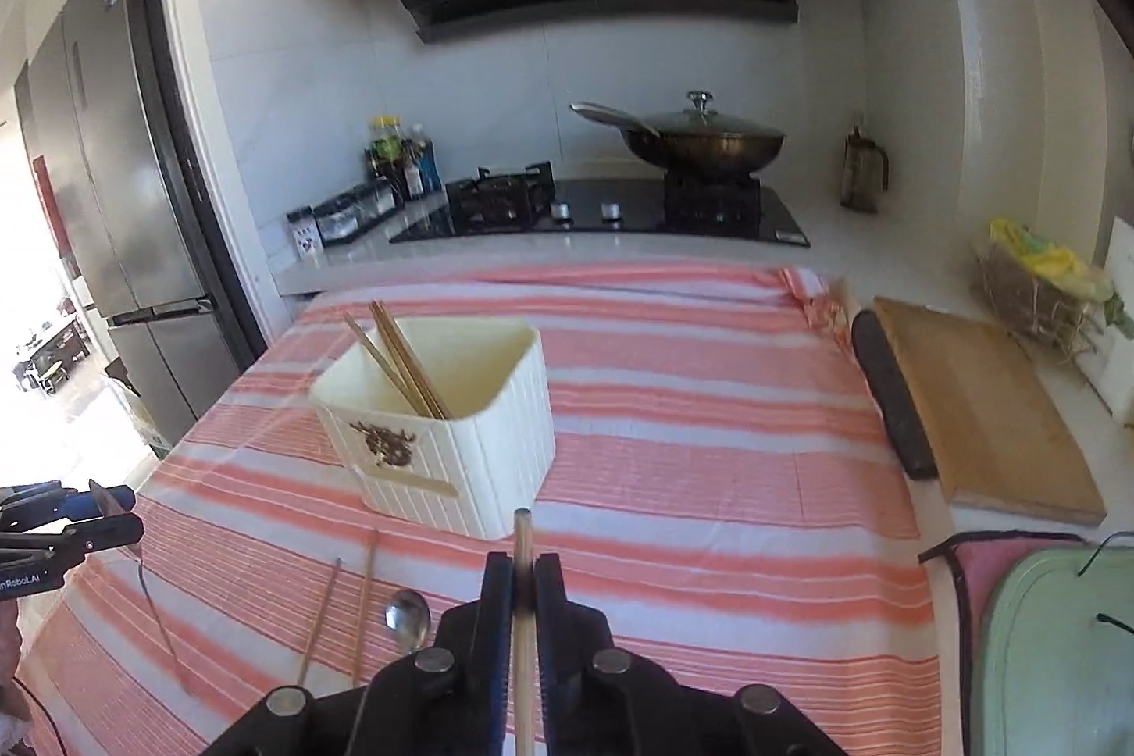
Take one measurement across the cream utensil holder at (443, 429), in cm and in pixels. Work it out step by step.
Real size ≈ 17.8 cm
Edge pixels: (417, 523), (448, 316)
Apparent size = √((448 − 417)² + (523 − 316)²) = 209 px
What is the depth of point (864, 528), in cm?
30.0
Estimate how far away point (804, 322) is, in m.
0.534
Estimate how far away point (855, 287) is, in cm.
50.1
